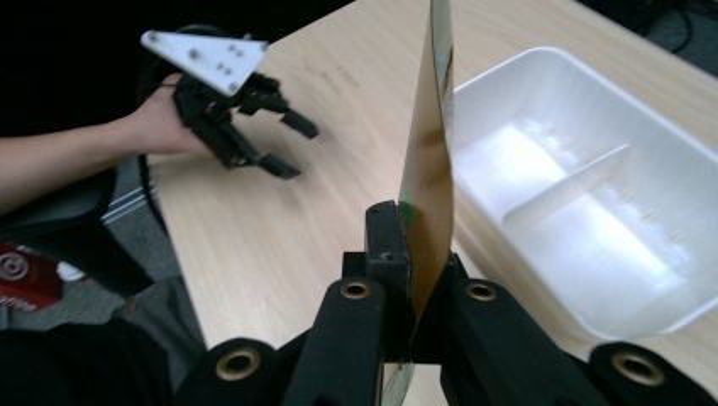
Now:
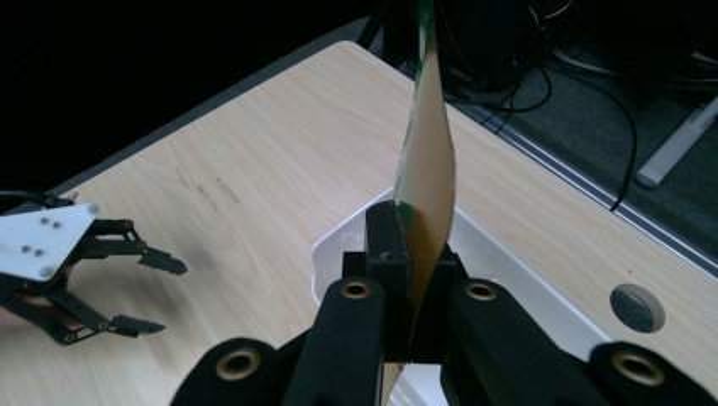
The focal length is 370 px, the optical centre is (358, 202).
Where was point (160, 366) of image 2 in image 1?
[286, 210]
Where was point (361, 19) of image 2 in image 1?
out of view
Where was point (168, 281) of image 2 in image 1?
[297, 147]
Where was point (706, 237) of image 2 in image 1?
out of view
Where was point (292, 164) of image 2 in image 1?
[410, 57]
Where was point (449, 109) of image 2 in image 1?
[580, 8]
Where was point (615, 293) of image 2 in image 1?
out of view
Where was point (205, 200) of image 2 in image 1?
[329, 84]
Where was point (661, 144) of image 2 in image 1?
out of view
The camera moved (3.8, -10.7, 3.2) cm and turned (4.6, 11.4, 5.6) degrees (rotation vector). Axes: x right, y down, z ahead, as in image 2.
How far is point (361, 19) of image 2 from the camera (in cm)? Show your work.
Match in image 1: out of view, so can't triangulate
Depth by eye ~ 135.0 cm
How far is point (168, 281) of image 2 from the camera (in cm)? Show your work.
Match in image 1: (297, 147)
Lens distortion: small
With the camera's turn undone = (297, 147) rotated by (-4.6, -11.4, -5.6) degrees = (215, 185)
Parallax in y = 185 - 281 = -96 px
Pixels from centre = 185 - 202 = -17 px
Depth = (focal length * move down - pixels from centre * move ahead) / parallax = (370 * (-10.7) - (-17) * 3.2) / (-96) = (-3959 - (-54.4)) / (-96) = -3904.6 / (-96) = 40.7 cm
